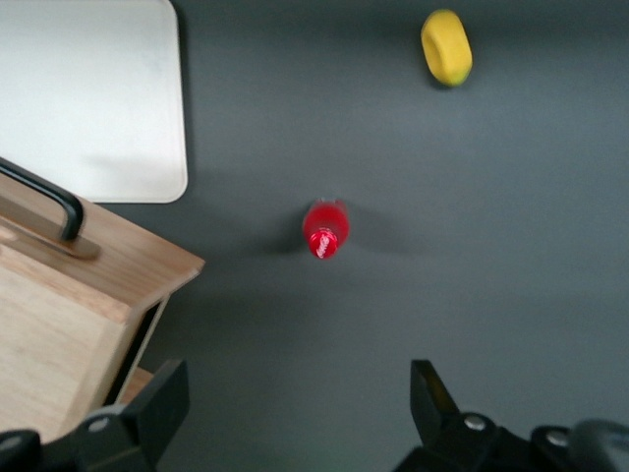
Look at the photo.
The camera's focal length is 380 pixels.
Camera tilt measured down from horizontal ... 79 deg
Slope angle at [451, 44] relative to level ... 7 deg
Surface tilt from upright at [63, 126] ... 90 deg
